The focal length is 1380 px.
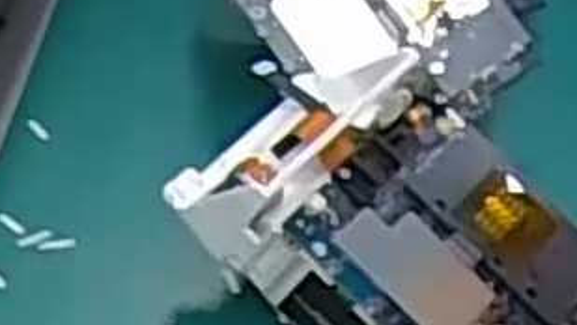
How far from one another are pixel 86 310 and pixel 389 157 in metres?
0.105

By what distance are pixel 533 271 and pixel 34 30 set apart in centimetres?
21.9

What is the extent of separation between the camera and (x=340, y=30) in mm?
463

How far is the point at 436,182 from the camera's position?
399mm

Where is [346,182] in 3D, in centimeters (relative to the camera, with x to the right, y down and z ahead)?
(1.6, 0.6, 38.9)

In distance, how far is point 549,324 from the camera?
0.391 meters

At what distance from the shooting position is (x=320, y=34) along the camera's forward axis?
46.4 centimetres

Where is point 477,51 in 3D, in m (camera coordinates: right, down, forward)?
(0.061, -0.036, 0.455)

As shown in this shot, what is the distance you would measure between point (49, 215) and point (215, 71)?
90 millimetres

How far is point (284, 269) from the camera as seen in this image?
1.270 ft

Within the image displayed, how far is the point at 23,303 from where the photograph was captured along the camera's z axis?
420mm

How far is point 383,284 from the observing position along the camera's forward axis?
380 millimetres

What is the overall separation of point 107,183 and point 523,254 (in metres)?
0.141

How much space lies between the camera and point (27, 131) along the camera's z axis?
18.79 inches

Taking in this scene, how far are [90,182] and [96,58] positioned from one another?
0.064 m

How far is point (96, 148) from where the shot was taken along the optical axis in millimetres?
472

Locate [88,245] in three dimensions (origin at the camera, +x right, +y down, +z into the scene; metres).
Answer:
(-0.064, 0.027, 0.439)
